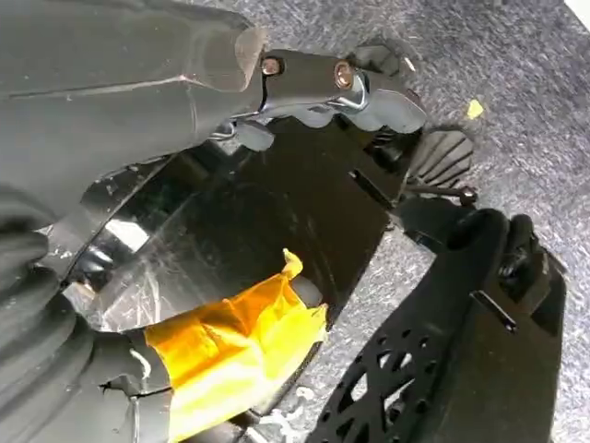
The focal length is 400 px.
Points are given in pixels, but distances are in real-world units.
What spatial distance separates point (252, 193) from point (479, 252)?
7.81 inches

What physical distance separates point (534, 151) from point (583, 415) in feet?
2.263

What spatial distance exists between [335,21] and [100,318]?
57.7 centimetres

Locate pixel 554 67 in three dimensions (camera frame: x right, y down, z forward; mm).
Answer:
(387, -230, 558)

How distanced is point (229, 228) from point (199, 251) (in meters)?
0.018

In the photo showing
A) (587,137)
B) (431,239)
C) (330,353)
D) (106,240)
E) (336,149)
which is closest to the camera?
(106,240)

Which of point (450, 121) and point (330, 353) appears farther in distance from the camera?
point (330, 353)

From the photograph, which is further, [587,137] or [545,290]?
[587,137]

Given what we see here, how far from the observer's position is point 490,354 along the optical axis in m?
0.243

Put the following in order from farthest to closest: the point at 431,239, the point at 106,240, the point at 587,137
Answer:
the point at 587,137 → the point at 431,239 → the point at 106,240

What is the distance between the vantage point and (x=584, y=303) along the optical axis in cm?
73.2

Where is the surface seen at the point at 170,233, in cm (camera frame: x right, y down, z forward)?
(-5.6, 0.5, 18.2)

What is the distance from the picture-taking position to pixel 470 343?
240mm

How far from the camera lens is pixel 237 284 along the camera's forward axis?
0.187 metres

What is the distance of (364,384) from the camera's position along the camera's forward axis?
0.325 m

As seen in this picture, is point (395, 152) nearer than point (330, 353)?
Yes

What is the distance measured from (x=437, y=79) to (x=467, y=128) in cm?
9.5

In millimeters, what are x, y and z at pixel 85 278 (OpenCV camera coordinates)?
(-103, 28, 201)

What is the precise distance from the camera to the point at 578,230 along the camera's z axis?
664 millimetres

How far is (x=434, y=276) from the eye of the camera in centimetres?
32.6

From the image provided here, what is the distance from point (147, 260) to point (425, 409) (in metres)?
0.172

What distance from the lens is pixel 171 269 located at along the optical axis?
179mm

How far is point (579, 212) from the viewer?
650 millimetres
